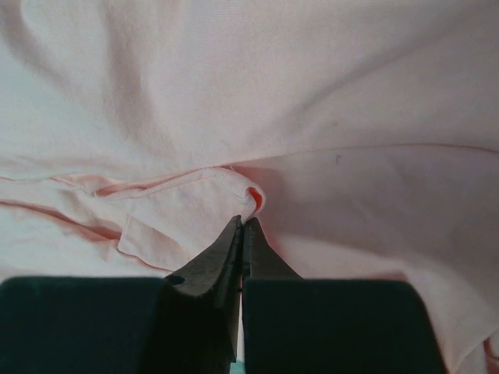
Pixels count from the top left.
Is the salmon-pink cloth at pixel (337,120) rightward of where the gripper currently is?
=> yes
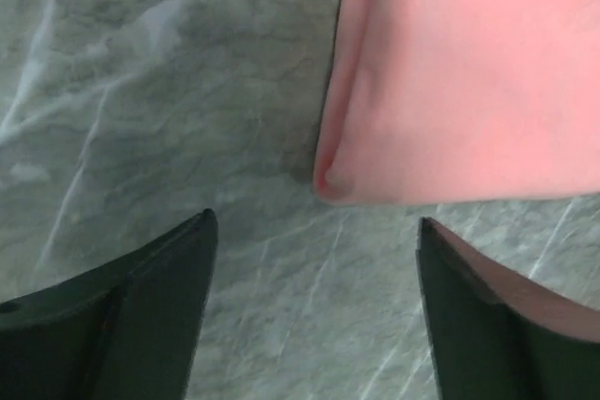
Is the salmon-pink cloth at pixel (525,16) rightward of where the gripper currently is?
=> yes
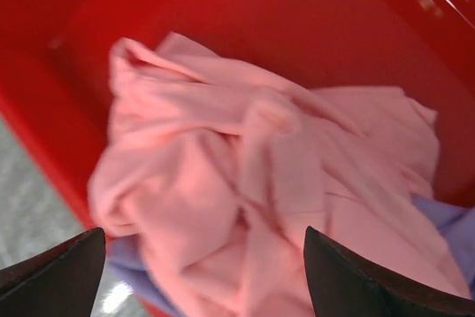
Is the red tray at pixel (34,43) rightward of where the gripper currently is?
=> no
